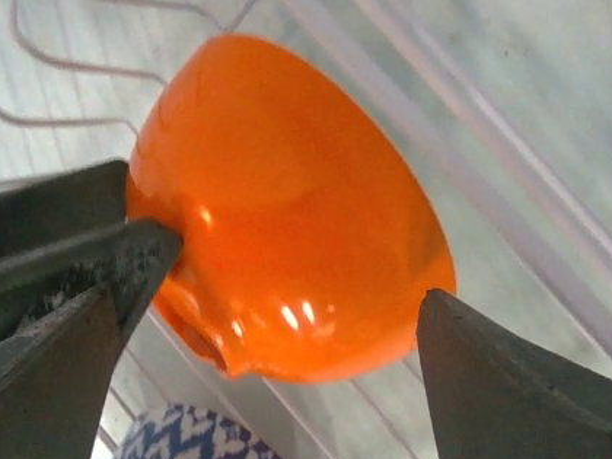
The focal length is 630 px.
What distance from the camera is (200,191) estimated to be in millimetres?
158

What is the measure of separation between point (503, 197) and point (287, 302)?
103 millimetres

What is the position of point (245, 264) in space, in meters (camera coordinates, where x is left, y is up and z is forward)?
(0.015, -0.009, 0.158)

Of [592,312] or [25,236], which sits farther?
[592,312]

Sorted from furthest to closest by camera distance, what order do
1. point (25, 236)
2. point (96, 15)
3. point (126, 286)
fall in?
point (96, 15) > point (25, 236) > point (126, 286)

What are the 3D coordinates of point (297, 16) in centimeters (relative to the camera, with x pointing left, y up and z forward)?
(0.3, 8.0, 23.6)

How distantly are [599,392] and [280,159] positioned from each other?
91mm

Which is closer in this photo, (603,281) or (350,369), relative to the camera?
(350,369)

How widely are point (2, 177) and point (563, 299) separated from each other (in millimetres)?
294

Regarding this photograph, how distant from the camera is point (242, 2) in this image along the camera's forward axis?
244 mm

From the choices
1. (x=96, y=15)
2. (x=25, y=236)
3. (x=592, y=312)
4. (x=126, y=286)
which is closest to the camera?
(x=126, y=286)

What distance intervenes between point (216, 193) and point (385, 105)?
98mm

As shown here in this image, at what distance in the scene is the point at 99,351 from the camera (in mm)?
133

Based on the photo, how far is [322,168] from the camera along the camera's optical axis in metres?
0.16

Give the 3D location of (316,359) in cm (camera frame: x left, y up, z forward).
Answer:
(-0.3, -3.4, 16.5)

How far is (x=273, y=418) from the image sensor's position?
30.9 centimetres

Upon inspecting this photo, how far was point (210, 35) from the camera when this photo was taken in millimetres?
255

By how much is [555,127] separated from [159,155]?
12.8 cm

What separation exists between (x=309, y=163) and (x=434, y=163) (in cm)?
8.9

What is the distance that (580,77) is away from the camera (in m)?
0.20

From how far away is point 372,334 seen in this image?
163 millimetres

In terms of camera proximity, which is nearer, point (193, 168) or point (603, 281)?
point (193, 168)

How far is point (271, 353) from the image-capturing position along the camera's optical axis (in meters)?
0.17
